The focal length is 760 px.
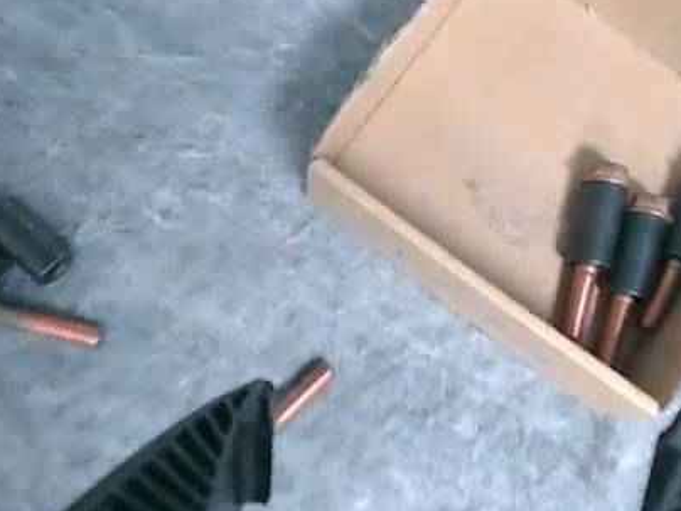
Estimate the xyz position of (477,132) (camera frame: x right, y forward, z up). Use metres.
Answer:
(0.059, 0.328, 0.053)

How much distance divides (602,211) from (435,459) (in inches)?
4.76

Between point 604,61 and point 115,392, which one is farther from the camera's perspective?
point 604,61

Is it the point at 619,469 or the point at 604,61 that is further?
the point at 604,61

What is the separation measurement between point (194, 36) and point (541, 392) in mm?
209

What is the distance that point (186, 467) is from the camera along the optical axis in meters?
0.10

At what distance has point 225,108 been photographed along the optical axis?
320 mm

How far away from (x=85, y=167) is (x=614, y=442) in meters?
0.24

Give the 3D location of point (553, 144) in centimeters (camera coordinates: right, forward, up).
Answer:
(9.2, 33.0, 4.8)

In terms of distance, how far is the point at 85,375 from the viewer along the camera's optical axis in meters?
0.30

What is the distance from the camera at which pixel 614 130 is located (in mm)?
333

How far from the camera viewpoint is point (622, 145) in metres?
0.33

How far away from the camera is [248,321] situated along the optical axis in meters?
0.31

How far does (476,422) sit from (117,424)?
0.470ft

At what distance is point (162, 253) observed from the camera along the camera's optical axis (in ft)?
1.01

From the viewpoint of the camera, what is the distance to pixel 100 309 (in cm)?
30.4

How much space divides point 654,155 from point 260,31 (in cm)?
17.9

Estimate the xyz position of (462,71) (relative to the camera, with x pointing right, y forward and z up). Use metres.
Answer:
(0.053, 0.332, 0.080)

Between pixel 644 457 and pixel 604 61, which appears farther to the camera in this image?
pixel 604 61

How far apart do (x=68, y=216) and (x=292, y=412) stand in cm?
12.0

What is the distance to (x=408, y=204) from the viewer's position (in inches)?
12.60
